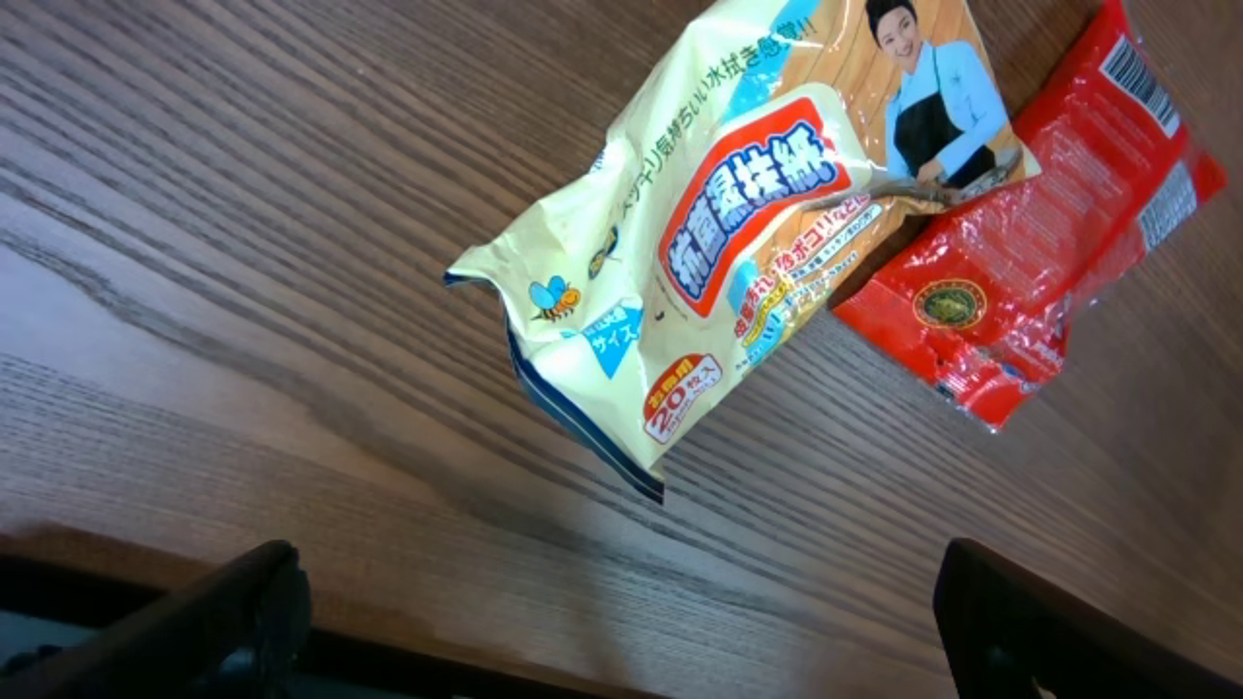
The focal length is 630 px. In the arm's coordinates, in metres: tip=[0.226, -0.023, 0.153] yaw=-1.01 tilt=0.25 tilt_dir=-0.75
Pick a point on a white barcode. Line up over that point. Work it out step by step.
White barcode: at (1123, 66)
Going straight down, the gripper lands at: (530, 312)
Gap right in the picture ~ 0.239 m
Gap up in the picture ~ 0.079 m
Picture right, in the arm's axes = (cos(yaw), sin(yaw)) = (cos(-1.01), sin(-1.01)) = (0.532, -0.847)
Picture up, in the arm's axes = (-sin(yaw), cos(yaw)) = (0.847, 0.532)
Move = gap right * picture right + gap up * picture up = 0.239 * (0.532, -0.847) + 0.079 * (0.847, 0.532) = (0.194, -0.160) m
Target = tip + move = (0.226, -0.023) + (0.194, -0.160) = (0.420, -0.183) m
Length of the move = sqrt(0.194**2 + (-0.160)**2) = 0.251 m
Lined up before moving (within 0.02 m)? 0.251 >= 0.02, so no
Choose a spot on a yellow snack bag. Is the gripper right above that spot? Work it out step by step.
Yellow snack bag: at (812, 125)
Going straight down, the gripper lands at: (530, 312)
Gap right in the picture ~ 0.097 m
Gap up in the picture ~ 0.057 m
Picture right, in the arm's axes = (cos(yaw), sin(yaw)) = (cos(-1.01), sin(-1.01)) = (0.532, -0.847)
Picture up, in the arm's axes = (-sin(yaw), cos(yaw)) = (0.847, 0.532)
Move = gap right * picture right + gap up * picture up = 0.097 * (0.532, -0.847) + 0.057 * (0.847, 0.532) = (0.100, -0.052) m
Target = tip + move = (0.226, -0.023) + (0.100, -0.052) = (0.326, -0.075) m
Length of the move = sqrt(0.100**2 + (-0.052)**2) = 0.113 m
Lined up (within 0.02 m)? 0.113 >= 0.02, so no
